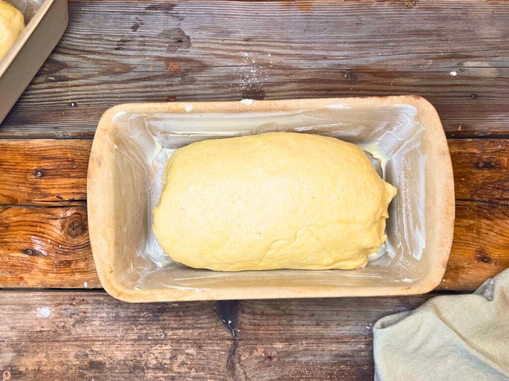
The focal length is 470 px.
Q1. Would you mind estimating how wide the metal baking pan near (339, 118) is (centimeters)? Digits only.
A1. 14.0

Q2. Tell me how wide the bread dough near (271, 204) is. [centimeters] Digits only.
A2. 9.5

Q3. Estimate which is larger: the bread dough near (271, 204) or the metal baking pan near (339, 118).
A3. metal baking pan

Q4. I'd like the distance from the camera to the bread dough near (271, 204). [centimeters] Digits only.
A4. 32.9

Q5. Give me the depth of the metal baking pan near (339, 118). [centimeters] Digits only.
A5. 34.7

